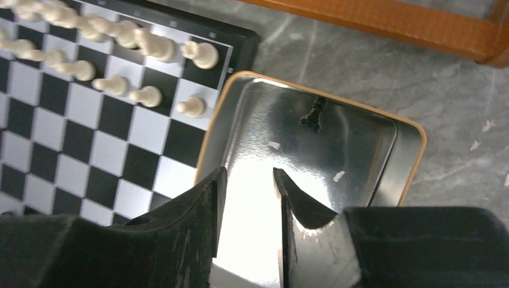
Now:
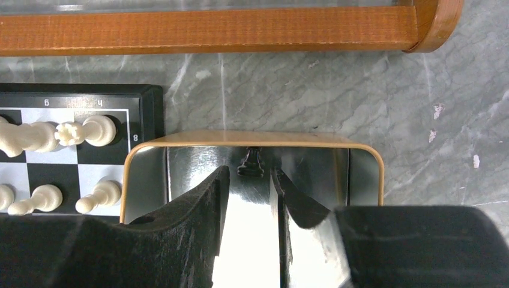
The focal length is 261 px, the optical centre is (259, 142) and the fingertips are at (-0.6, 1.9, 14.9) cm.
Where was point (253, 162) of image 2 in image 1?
[315, 118]
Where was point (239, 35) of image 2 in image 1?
[341, 11]
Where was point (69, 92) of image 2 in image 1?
[191, 20]
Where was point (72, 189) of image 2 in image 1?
[170, 95]
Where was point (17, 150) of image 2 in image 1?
[149, 52]
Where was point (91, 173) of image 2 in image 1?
[187, 87]
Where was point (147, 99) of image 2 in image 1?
[248, 43]
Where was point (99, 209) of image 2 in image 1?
[186, 117]
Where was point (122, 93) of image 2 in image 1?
[231, 32]
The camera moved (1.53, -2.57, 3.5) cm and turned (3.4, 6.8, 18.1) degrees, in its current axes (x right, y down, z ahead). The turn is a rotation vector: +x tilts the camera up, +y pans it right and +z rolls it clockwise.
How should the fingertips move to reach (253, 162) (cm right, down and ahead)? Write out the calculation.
In image 1: (315, 118)
Lens distortion: small
Corrected for the turn = (315, 118) rotated by (-3.4, -6.8, -18.1) degrees = (276, 123)
Disparity in y = 123 - 162 = -39 px
Pixels from centre = 123 - 142 = -19 px
Depth = (focal length · move down - pixels from centre · move ahead) / disparity = (261 · (-2.57) - (-19) · 3.5) / (-39) = (-670.77 - (-66.5)) / (-39) = -604.27 / (-39) = 15.5 cm
Right of the camera = (x - centre x) · depth / focal length = (253 - 259) · 15.5 / 261 = -0.4 cm
Down from the camera = (y - centre y) · depth / focal length = (162 - 142) · 15.5 / 261 = 1.2 cm
From the fingertips = (right, down, depth) - fingertips = (-0.4, 1.2, 15.5) - (-0.6, 1.9, 14.9) = (0.2, -0.7, 0.6) cm
Is that point where the fingertips would close? maybe
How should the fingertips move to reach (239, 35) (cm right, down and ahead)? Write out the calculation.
In image 1: (341, 11)
Lens distortion: small
Corrected for the turn = (341, 11) rotated by (-3.4, -6.8, -18.1) degrees = (267, 19)
Disparity in x = 267 - 239 = 28 px
Pixels from centre = 267 - 259 = 8 px
Depth = (focal length · move right - pixels from centre · move ahead) / disparity = (261 · 1.53 - 8 · 3.5) / 28 = (399.33 - 28) / 28 = 371.33 / 28 = 13.3 cm
Right of the camera = (x - centre x) · depth / focal length = (239 - 259) · 13.3 / 261 = -1.0 cm
Down from the camera = (y - centre y) · depth / focal length = (35 - 142) · 13.3 / 261 = -5.5 cm
From the fingertips = (right, down, depth) - fingertips = (-1.0, -5.5, 13.3) - (-0.6, 1.9, 14.9) = (-0.4, -7.4, -1.6) cm
Is that point where the fingertips would close? no
